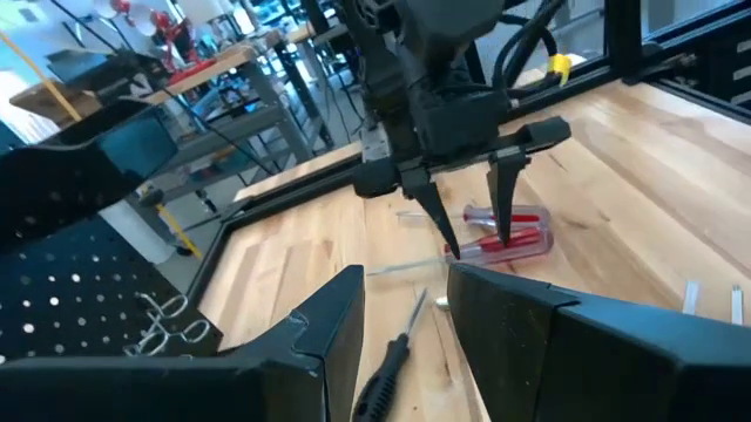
How far apart are the jaw tips and the red screwdriver handle at pixel [528, 233]?
Approximately 30.7 centimeters.
